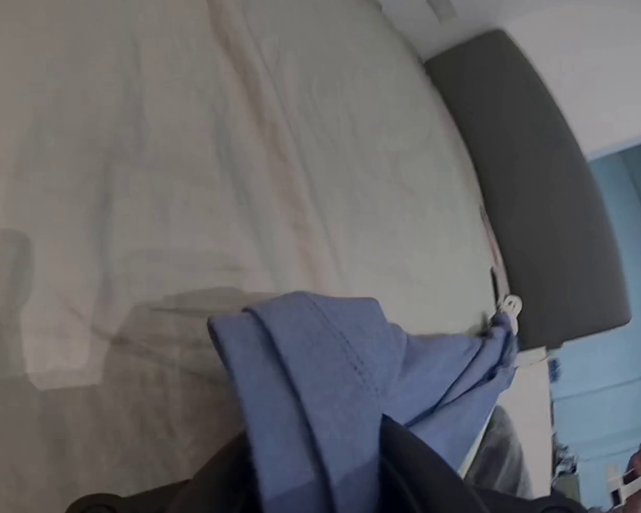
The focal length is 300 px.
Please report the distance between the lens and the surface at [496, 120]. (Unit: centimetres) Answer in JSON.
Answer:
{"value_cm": 106.1}
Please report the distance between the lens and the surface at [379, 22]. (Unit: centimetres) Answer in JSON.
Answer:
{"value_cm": 67.3}
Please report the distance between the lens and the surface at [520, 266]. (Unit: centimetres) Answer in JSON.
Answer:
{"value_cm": 97.4}
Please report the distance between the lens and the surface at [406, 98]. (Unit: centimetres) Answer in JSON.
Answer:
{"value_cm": 49.1}
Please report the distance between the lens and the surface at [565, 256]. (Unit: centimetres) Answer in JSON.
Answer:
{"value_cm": 86.2}
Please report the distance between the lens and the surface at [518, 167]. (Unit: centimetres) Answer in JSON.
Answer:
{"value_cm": 99.8}
